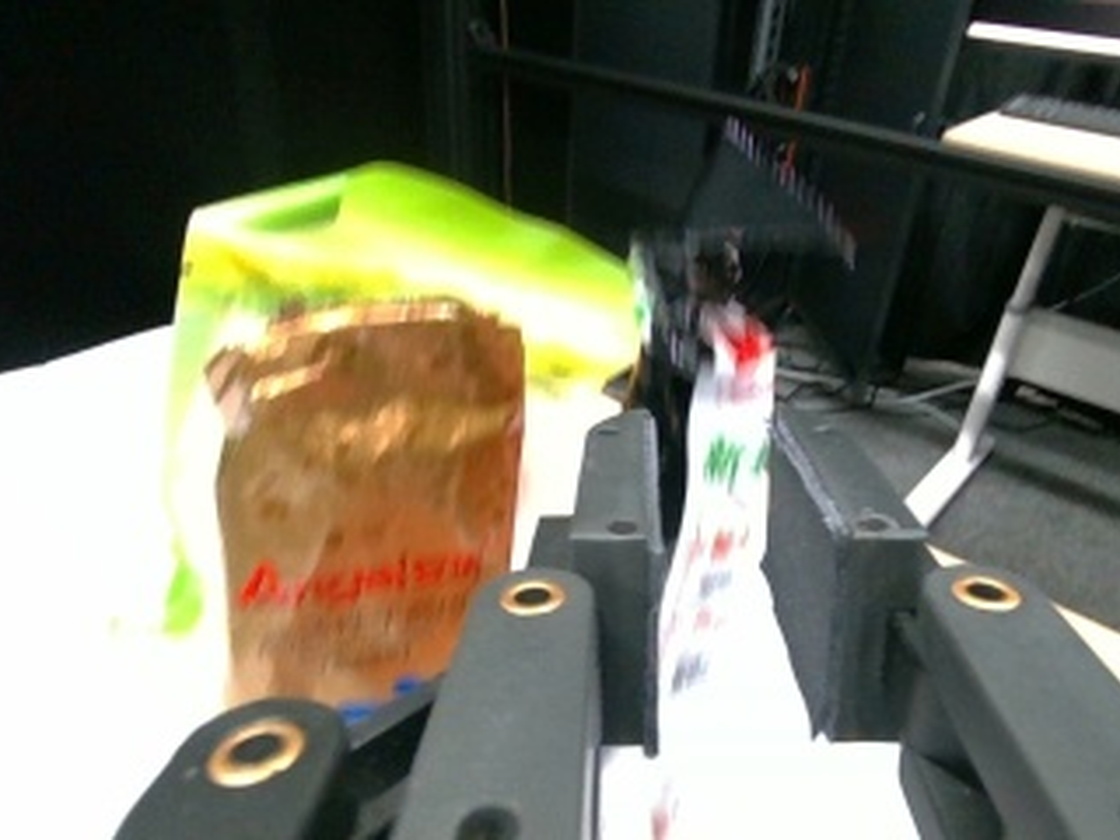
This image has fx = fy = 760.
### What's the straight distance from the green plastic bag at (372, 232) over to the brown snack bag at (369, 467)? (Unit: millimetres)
64 millimeters

